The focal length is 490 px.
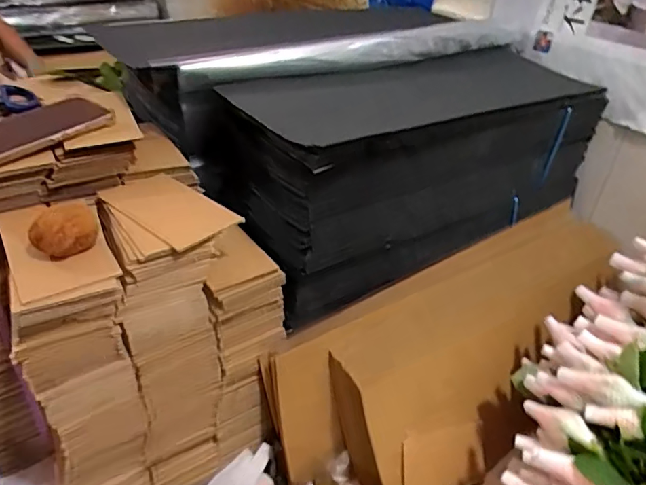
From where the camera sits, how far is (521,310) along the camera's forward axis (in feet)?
2.43

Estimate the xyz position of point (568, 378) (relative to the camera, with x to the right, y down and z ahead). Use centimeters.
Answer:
(26.4, 14.5, 51.5)

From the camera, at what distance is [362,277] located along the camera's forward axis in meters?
0.64

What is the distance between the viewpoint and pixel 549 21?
83.5cm

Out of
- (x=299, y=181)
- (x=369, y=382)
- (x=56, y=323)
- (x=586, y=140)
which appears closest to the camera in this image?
(x=56, y=323)

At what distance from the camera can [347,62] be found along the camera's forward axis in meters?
0.71

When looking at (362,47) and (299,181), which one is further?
(362,47)

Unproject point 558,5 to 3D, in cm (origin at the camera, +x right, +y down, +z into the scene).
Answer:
(39.9, -40.2, 81.3)

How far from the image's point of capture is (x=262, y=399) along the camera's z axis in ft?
2.08

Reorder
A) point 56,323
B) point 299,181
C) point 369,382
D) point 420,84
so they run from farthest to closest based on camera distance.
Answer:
point 420,84, point 369,382, point 299,181, point 56,323

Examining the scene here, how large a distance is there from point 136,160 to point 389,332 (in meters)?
0.38

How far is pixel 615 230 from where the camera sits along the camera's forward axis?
82.0 centimetres

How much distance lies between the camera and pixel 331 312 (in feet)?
2.07

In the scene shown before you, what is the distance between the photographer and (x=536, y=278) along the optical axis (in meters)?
0.76

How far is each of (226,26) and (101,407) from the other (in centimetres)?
65.1

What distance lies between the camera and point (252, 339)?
0.58m

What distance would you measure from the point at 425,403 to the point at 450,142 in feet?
1.11

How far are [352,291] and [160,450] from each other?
0.29m

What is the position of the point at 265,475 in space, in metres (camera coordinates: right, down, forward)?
(-0.076, 0.313, 0.665)

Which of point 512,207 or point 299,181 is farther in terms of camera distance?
point 512,207

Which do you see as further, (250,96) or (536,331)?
(536,331)

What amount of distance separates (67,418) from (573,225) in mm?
785

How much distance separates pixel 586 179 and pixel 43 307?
830mm
